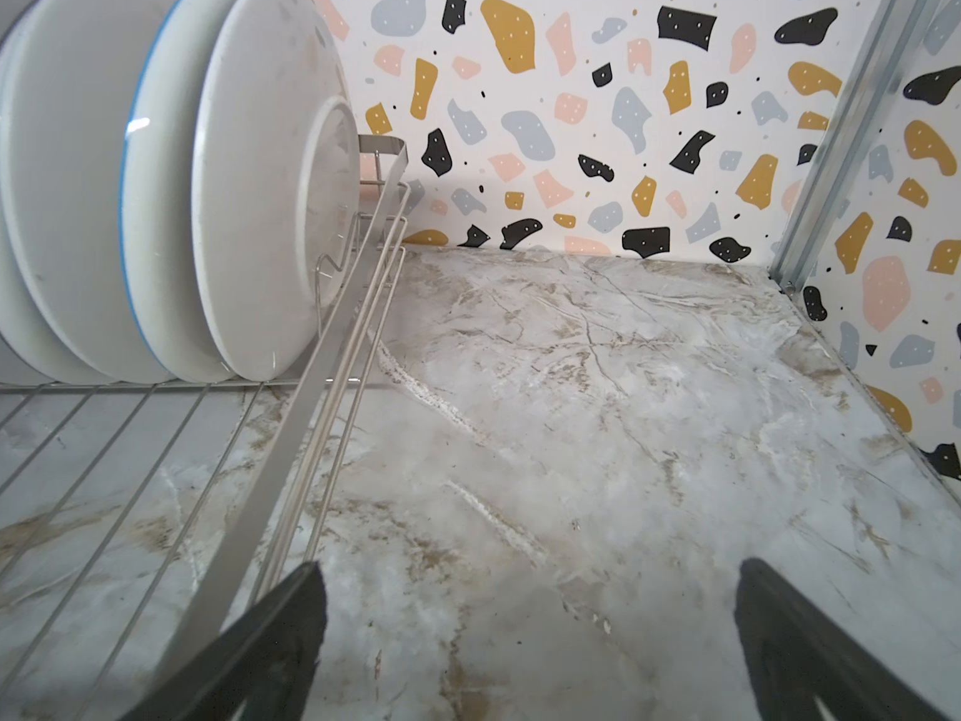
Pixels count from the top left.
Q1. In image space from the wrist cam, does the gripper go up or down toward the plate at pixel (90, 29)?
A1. Up.

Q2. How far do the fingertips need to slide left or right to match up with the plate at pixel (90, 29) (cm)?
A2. Left: 17.1 centimetres.

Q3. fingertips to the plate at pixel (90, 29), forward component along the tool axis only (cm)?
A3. 12.9 centimetres.

